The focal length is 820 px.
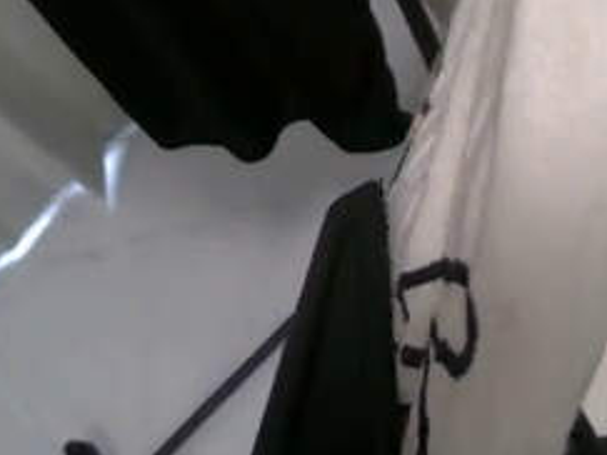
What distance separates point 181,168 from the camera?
1.487 metres

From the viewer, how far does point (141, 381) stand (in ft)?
4.254

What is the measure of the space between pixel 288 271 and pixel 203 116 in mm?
426

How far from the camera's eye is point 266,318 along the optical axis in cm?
126.1

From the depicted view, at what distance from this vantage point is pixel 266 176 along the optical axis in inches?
55.17

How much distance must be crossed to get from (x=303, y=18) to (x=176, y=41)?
0.133 m

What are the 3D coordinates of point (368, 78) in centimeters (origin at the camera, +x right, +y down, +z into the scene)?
(6.9, -15.4, 84.3)

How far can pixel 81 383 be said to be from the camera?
133.8cm

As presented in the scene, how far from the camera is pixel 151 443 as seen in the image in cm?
123.0

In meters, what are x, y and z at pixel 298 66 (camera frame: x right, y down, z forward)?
(-0.004, -0.161, 0.815)

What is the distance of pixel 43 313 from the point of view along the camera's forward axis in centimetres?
144.3

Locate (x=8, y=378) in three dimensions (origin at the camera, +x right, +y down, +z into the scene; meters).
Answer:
(-0.505, 0.261, 1.405)

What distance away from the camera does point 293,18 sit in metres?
0.757

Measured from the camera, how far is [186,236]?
1.406m
